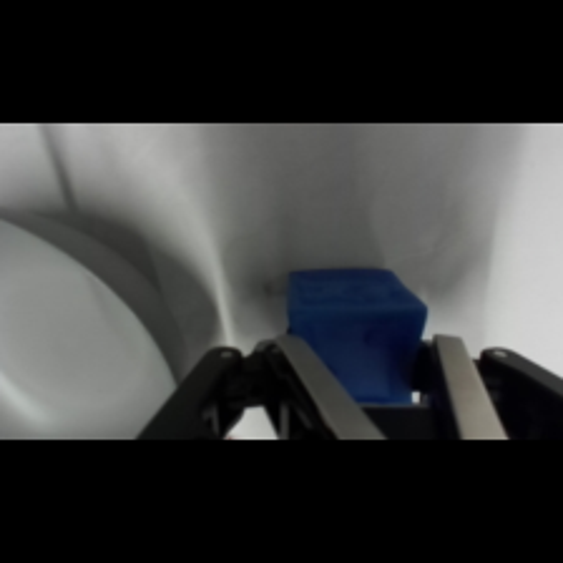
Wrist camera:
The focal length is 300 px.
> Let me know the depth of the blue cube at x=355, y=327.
The camera is 11.6 cm from the blue cube at x=355, y=327.
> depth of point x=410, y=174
Point x=410, y=174 sits about 14.3 cm away.
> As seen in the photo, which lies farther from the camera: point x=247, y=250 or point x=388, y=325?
The farther one is point x=247, y=250.
